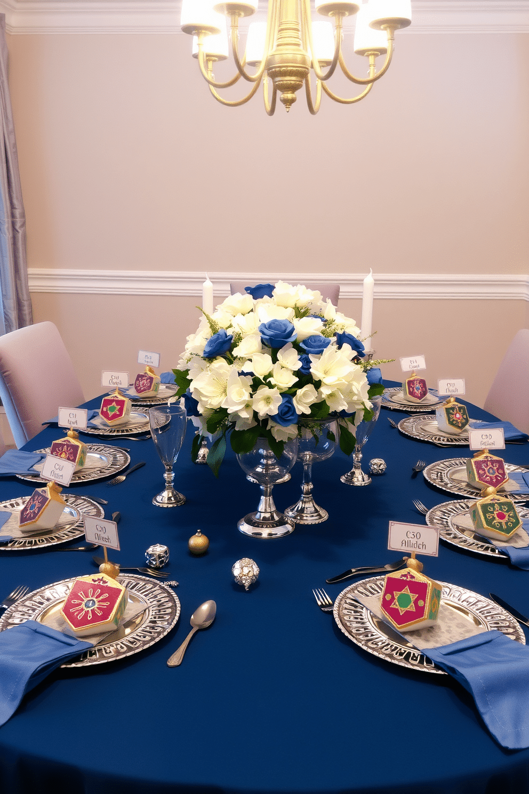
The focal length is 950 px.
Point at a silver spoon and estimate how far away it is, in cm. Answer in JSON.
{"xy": [197, 624], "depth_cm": 163.6}
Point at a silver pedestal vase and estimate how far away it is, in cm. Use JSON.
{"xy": [307, 455], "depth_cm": 203.1}
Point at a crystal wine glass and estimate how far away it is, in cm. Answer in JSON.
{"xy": [168, 447], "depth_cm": 208.7}
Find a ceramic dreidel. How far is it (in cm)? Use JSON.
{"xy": [411, 598], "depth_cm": 162.0}
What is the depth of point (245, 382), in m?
1.850
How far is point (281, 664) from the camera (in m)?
1.561
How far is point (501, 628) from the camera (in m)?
1.626
